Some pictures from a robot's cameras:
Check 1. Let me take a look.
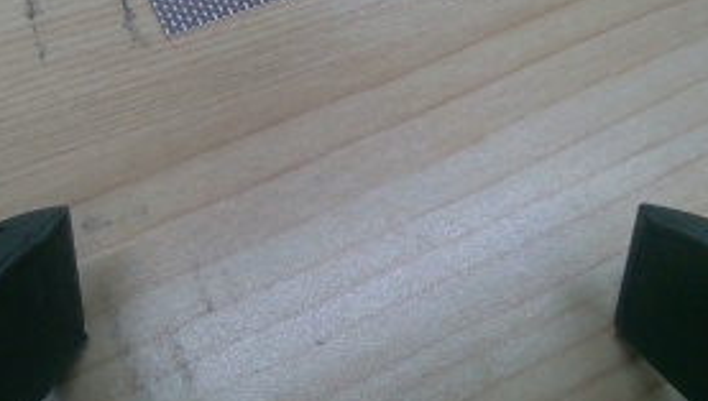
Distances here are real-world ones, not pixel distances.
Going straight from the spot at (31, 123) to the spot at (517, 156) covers 0.103m.
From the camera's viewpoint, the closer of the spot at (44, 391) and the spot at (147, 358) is the spot at (44, 391).
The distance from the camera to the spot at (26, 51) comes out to 0.119m.
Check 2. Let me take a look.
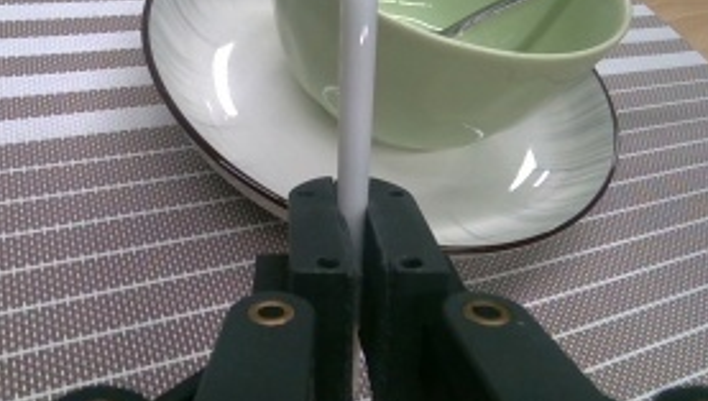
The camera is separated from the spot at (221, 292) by 0.166m.
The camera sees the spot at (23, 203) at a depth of 0.163m.
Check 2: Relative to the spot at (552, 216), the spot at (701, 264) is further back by 0.045m.
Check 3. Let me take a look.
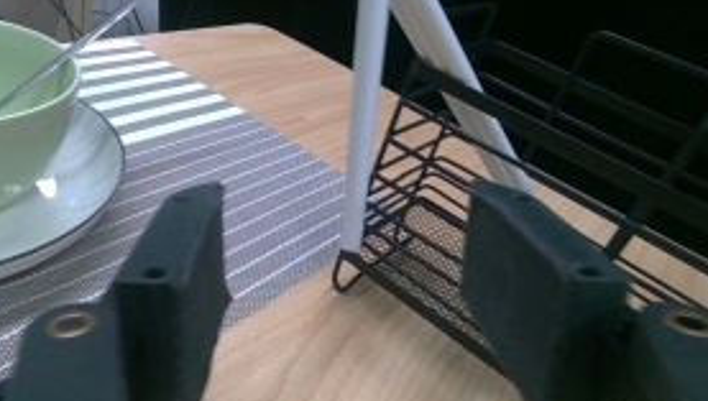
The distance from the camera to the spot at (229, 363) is 0.233m.
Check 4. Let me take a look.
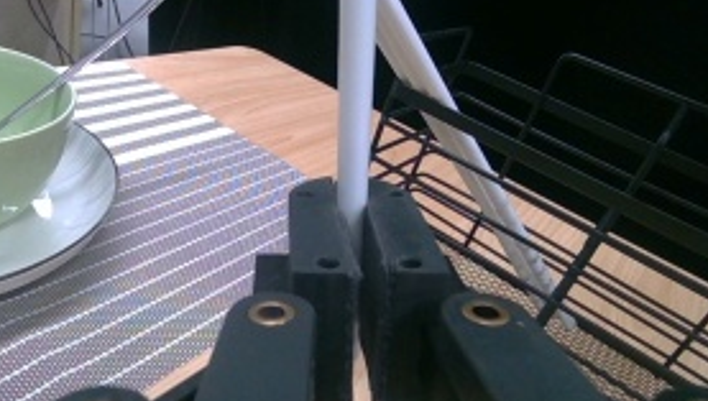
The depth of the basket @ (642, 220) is 0.207m.
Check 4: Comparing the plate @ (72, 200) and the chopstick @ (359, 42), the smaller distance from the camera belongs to the chopstick.
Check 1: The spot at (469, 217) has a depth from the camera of 0.112m.
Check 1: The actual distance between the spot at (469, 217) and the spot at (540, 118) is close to 0.029m.
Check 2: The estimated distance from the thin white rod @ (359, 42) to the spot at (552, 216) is 0.121m.
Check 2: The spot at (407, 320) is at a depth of 0.080m.
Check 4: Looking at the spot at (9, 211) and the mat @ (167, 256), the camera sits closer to the spot at (9, 211).
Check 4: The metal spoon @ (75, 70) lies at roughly 0.273m from the camera.
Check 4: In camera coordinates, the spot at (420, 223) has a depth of 0.094m.
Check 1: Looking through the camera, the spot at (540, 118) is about 0.123m away.
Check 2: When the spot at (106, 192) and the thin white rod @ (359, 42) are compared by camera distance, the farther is the spot at (106, 192).
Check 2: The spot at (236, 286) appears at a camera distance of 0.168m.
